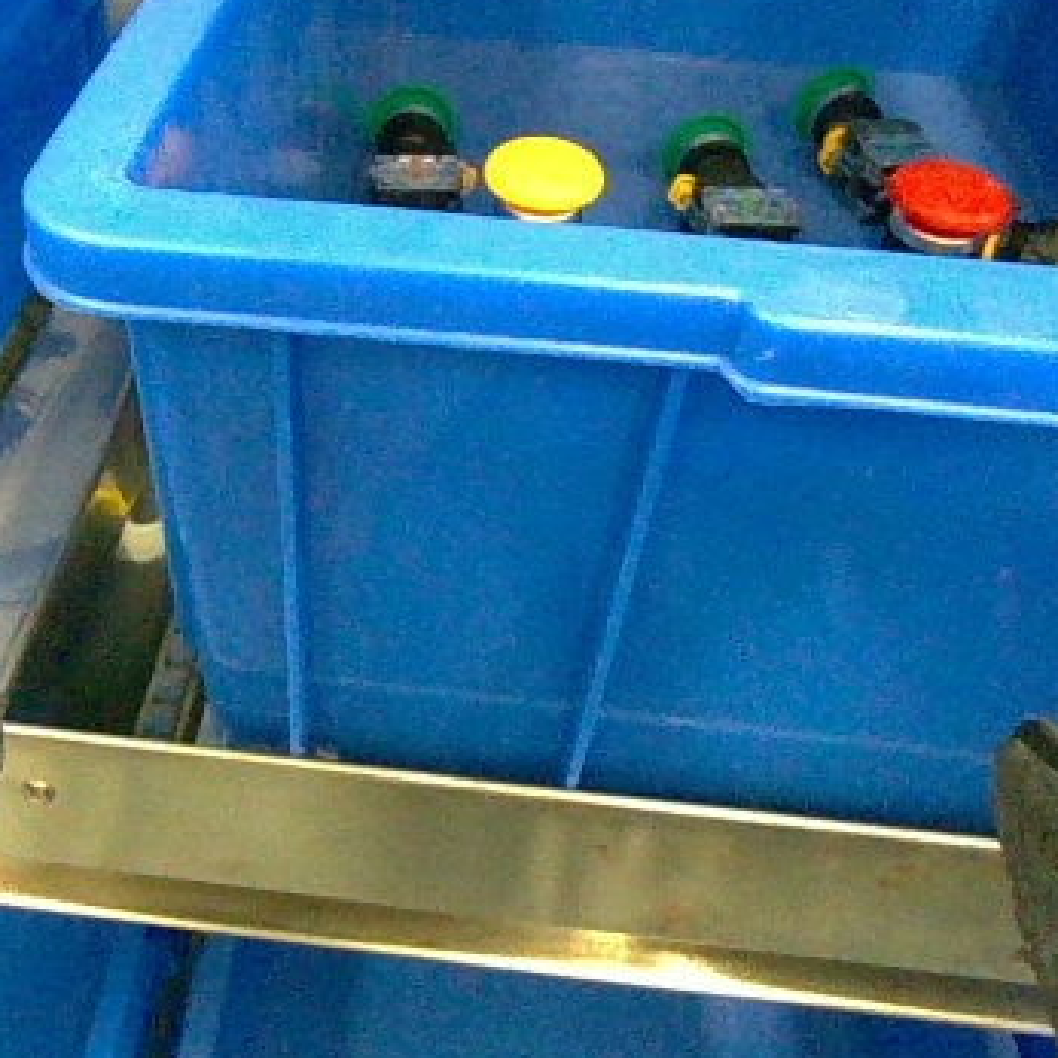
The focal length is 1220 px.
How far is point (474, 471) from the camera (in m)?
0.223
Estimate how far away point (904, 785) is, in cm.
28.0
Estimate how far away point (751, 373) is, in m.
0.182
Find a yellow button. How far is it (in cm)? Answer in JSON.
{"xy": [541, 172], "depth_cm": 45.4}
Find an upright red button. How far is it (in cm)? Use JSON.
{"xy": [949, 205], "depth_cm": 47.1}
